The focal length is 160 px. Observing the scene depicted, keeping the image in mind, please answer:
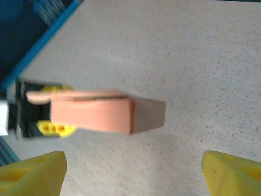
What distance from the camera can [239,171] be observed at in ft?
0.216

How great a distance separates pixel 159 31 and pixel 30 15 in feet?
1.915

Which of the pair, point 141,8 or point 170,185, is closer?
point 170,185

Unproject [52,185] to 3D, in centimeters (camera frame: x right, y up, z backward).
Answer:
(-4.0, -4.4, -8.0)

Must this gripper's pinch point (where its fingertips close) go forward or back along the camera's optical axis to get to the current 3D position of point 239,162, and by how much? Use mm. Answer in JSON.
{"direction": "back", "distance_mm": 20}

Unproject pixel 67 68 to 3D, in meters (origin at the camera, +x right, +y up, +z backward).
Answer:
(-0.231, 0.115, -0.578)

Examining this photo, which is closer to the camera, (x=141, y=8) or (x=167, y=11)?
(x=167, y=11)

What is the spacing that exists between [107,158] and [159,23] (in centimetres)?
43.7

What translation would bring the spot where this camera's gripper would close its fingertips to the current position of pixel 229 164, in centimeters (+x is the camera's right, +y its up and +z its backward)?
(4.3, 0.5, 2.2)

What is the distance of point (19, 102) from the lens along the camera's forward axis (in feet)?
0.837

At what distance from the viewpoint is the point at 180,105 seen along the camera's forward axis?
0.375 meters

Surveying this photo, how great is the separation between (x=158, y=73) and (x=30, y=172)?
39.8 centimetres

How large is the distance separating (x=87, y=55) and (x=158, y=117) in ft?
1.408

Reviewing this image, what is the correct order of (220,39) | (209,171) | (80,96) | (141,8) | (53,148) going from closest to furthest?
(209,171) → (80,96) → (220,39) → (53,148) → (141,8)

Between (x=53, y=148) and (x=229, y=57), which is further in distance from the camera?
(x=53, y=148)

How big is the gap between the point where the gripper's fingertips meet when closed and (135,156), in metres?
0.280

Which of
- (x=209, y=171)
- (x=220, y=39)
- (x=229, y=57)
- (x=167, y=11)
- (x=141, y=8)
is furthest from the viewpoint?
(x=141, y=8)

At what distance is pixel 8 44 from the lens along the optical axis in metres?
0.665

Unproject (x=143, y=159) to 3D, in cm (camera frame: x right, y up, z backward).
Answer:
(2.8, -13.1, -34.9)

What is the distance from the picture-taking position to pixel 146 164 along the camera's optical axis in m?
0.342

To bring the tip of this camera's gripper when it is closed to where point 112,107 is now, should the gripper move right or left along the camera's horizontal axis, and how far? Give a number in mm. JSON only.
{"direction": "left", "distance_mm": 23}

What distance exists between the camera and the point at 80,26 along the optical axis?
0.673 meters

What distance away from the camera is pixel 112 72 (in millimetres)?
493

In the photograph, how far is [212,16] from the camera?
457 millimetres

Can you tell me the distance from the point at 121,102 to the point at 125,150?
223mm

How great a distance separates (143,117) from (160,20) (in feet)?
1.455

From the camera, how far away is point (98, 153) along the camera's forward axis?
0.391 meters
